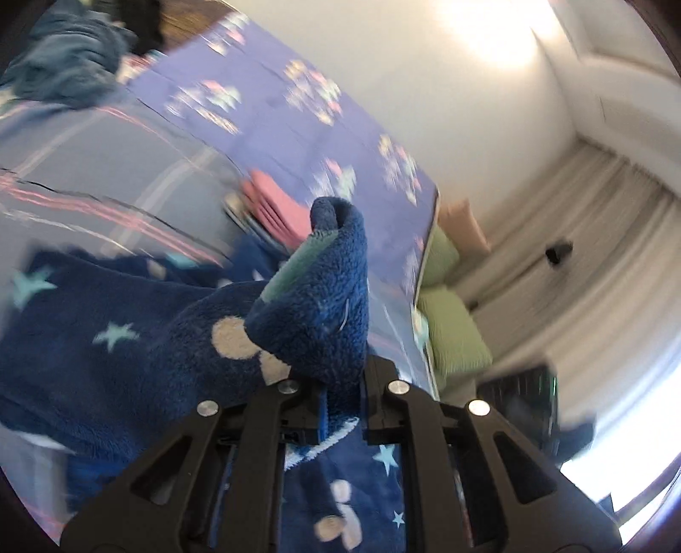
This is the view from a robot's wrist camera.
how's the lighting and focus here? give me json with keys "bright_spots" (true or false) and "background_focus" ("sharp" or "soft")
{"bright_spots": true, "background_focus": "soft"}
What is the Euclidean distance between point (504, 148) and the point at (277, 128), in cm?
Roughly 144.2 cm.
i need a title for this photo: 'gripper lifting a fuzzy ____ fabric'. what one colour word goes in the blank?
blue
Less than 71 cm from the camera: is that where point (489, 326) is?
No.
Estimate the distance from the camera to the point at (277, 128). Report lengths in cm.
Roughly 84.6 cm.
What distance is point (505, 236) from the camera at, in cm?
Roughly 148.4 cm.
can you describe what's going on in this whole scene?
a black two-jaw gripper is pinching a fold of fuzzy navy fabric with light stars and pale spots on it. the fabric lies on a plaid grey-blue surface, with a purple floral cover, some folded pink cloth and a bunched-up blue cloth further back. green cushions and long pale curtains are off to the right, and the view is tilted.
